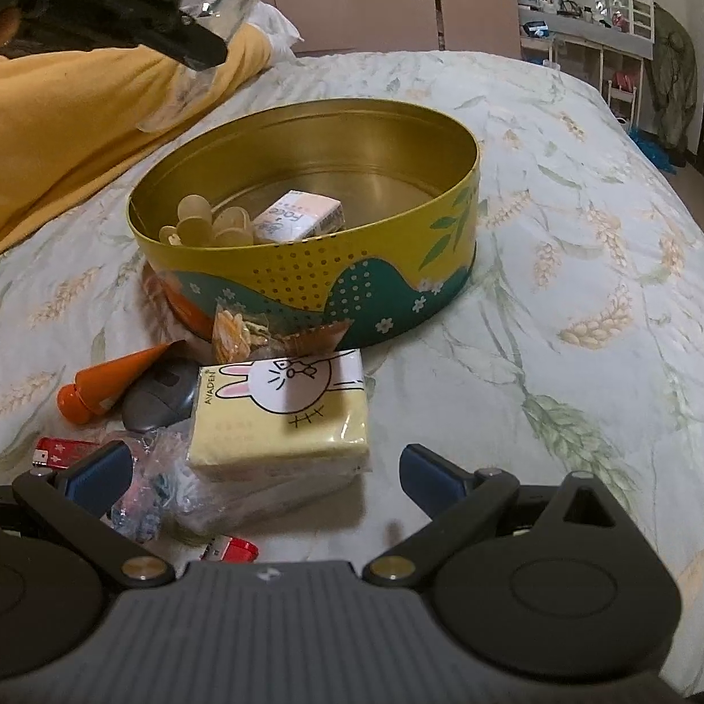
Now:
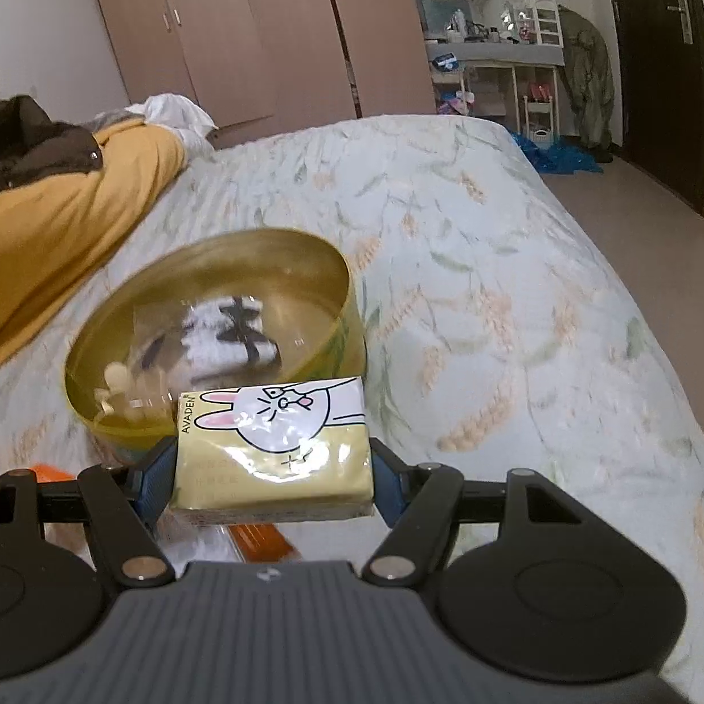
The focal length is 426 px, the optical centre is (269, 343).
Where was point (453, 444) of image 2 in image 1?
[576, 338]
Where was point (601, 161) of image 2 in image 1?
[674, 163]
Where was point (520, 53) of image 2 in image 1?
[611, 38]
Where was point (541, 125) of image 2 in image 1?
[622, 113]
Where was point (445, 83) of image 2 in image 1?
[533, 49]
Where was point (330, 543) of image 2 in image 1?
[440, 425]
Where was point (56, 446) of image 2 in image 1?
[100, 296]
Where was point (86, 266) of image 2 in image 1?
[157, 136]
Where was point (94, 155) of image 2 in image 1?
hidden
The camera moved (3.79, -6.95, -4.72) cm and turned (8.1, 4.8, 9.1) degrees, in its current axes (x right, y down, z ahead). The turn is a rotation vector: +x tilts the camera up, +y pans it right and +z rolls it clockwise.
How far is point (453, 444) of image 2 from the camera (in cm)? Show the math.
Same point in image 1: (576, 338)
Lens distortion: too large to triangulate
Depth ≈ 26.7 cm
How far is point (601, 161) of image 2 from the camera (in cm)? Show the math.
Same point in image 1: (674, 163)
Lens distortion: too large to triangulate
Depth ≈ 187.3 cm
